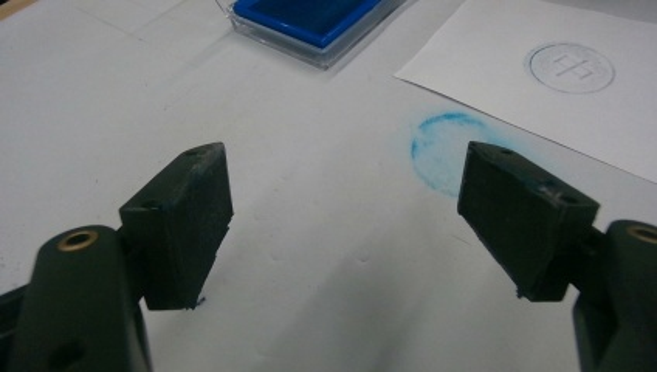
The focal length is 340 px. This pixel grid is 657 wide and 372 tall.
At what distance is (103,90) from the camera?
0.718 feet

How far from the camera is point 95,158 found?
0.18 metres

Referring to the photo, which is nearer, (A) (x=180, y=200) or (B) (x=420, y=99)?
(A) (x=180, y=200)

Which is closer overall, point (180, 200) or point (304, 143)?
point (180, 200)

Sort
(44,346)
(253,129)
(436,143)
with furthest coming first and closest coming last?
1. (253,129)
2. (436,143)
3. (44,346)

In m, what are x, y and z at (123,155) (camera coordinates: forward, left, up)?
(0.184, 0.113, 0.017)

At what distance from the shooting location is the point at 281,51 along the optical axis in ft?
0.71

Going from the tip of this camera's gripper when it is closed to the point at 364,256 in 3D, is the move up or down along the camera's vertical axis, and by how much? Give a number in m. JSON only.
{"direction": "down", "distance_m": 0.033}

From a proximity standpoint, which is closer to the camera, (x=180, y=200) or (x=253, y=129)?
(x=180, y=200)

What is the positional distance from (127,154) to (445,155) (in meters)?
0.17

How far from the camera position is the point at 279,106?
0.19 meters

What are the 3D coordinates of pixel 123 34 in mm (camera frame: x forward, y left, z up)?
(255, 157, 116)

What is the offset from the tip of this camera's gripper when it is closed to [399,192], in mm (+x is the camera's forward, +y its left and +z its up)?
(42, -26, -8)

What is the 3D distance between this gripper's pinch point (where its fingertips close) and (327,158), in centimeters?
5.8

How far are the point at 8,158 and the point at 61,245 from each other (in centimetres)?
18.5

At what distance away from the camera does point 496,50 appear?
0.628ft

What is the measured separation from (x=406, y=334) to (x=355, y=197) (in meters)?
0.06

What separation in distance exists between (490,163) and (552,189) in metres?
0.02

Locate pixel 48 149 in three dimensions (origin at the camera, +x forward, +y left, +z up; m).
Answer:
(0.194, 0.163, 0.021)

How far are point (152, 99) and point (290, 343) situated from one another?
16.9 centimetres

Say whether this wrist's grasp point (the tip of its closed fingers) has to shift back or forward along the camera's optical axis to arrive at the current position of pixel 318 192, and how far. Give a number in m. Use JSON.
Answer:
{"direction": "forward", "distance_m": 0.047}

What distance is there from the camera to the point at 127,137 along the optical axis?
19.1 centimetres

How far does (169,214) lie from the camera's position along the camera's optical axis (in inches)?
2.70

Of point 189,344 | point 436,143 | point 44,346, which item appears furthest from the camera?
point 436,143

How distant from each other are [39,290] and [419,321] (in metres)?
0.11

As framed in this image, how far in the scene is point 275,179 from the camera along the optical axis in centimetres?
16.2

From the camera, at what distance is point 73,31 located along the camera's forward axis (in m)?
0.27
